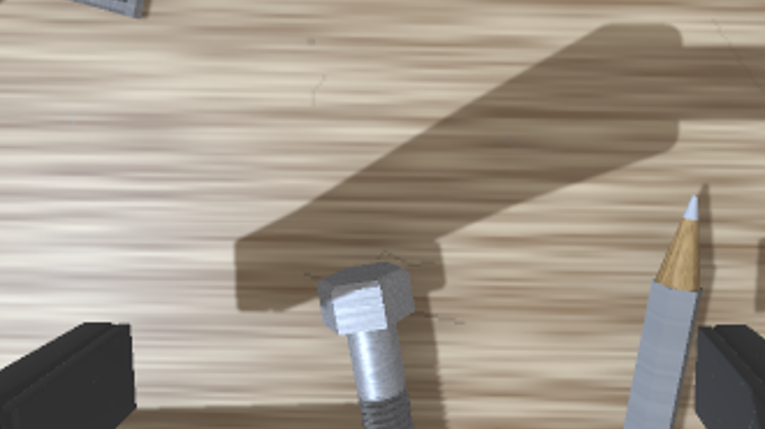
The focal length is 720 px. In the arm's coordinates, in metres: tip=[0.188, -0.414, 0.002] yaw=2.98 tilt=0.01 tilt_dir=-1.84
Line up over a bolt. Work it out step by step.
Bolt: pixel (379, 367)
Where the gripper would land: (425, 311)
Offset right in the picture ≈ -0.008 m
Offset up in the picture ≈ -0.006 m
Picture right, in the arm's axes = (cos(yaw), sin(yaw)) = (cos(2.98), sin(2.98)) = (-0.987, 0.161)
Picture up, in the arm's axes = (-sin(yaw), cos(yaw)) = (-0.161, -0.987)
Move = offset right × picture right + offset up × picture up = -0.008 × (-0.987, 0.161) + (-0.006) × (-0.161, -0.987) = (0.009, 0.005) m
Target = tip + move = (0.188, -0.414) + (0.009, 0.005) = (0.197, -0.409) m
Length of the move = √(0.009² + 0.005²) = 0.010 m
Lined up to begin with (within 0.02 m)? 0.010 < 0.02, so yes
